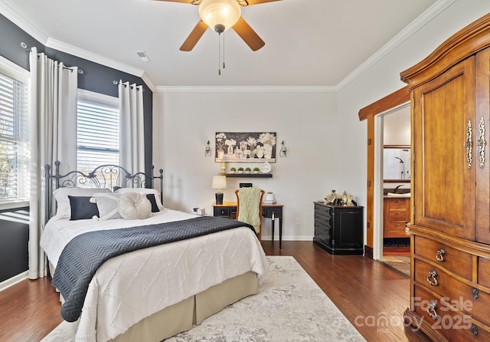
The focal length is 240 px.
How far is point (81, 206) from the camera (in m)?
2.799
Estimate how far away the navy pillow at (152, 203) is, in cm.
342.6
